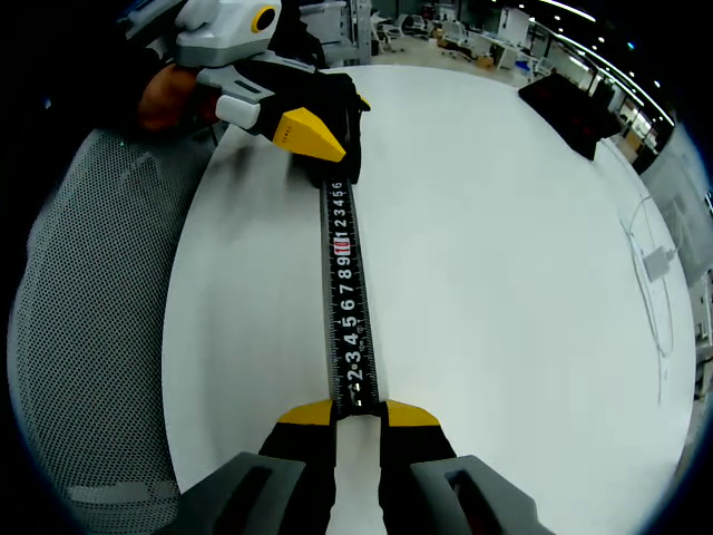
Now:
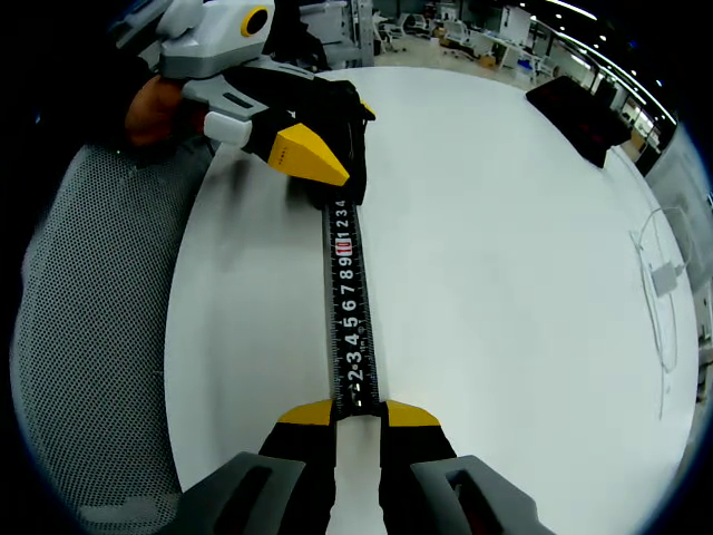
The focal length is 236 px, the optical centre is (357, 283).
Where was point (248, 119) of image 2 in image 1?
[257, 103]
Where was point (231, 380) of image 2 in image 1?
[227, 350]
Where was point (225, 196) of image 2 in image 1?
[228, 180]
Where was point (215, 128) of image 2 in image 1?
[227, 110]
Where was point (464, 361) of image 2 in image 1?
[456, 330]
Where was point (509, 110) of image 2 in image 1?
[503, 107]
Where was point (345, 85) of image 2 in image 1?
[343, 77]
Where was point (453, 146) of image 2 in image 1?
[446, 137]
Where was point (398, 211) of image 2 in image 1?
[392, 192]
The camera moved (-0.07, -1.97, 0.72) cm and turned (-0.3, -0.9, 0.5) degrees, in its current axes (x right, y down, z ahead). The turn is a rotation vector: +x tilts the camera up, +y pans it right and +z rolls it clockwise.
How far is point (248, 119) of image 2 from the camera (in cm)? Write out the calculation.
Same point in image 1: (257, 103)
Lens distortion: too large to triangulate
Depth ≈ 10.1 cm
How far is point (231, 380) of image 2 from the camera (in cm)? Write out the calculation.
Same point in image 1: (227, 350)
Lens distortion: too large to triangulate
Depth ≈ 13.3 cm
